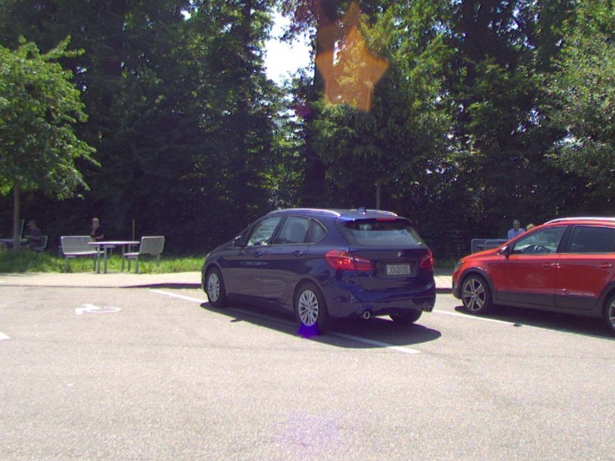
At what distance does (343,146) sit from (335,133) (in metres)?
0.46

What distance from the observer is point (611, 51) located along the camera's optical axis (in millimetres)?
21233

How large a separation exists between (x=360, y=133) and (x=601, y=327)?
988cm

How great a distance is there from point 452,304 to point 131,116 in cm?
1880

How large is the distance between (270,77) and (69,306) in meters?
18.0

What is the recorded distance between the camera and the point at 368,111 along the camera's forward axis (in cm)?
1804

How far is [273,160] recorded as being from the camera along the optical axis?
27090 mm

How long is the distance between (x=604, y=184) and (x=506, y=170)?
19.6ft

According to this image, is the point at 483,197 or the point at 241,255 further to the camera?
the point at 483,197

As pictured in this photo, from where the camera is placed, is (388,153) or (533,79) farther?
(533,79)

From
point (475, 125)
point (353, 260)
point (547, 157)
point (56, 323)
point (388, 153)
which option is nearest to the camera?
point (353, 260)

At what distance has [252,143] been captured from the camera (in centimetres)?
2783

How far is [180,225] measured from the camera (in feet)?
94.5

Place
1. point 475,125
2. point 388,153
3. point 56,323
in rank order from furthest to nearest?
point 475,125, point 388,153, point 56,323

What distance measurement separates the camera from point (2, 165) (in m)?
17.8

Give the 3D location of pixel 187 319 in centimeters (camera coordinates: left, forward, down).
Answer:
(166, 930, 119)

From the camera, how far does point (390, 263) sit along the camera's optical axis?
8.38m

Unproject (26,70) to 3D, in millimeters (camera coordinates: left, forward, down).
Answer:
(7898, 18656, -4331)

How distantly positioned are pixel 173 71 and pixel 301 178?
7.58 meters

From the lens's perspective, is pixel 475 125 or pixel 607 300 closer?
pixel 607 300

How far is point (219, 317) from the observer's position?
954 cm

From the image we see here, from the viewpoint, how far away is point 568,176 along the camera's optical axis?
24205 mm

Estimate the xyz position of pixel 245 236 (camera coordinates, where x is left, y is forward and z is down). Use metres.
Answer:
(0.92, 10.04, 0.08)
